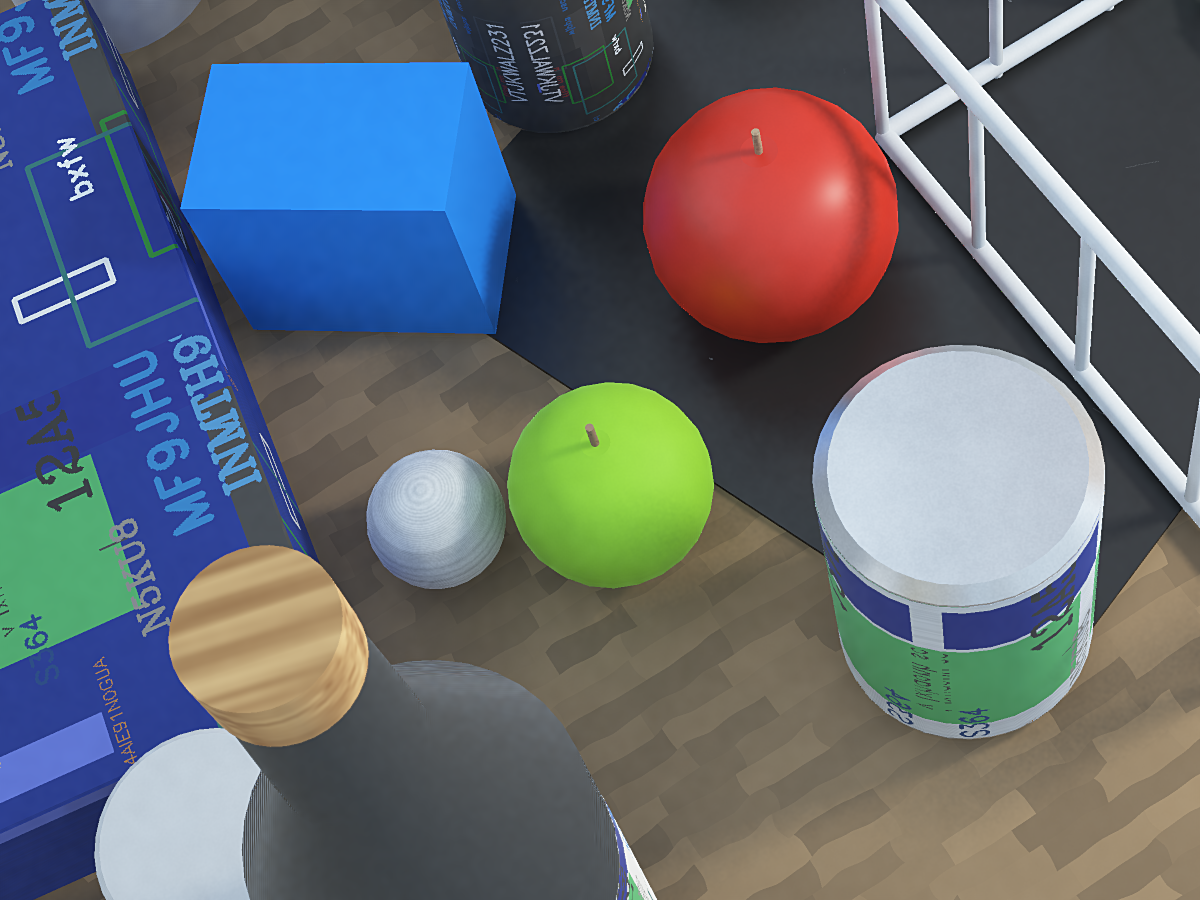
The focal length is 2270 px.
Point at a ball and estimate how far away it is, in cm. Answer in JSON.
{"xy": [436, 519], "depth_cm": 67.5}
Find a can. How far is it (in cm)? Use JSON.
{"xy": [961, 537], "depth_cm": 56.9}
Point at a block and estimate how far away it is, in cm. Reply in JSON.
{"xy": [352, 196], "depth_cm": 68.6}
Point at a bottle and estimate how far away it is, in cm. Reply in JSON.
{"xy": [386, 754], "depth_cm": 40.9}
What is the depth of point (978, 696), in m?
0.62
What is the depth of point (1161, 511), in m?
0.68
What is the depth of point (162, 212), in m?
0.72
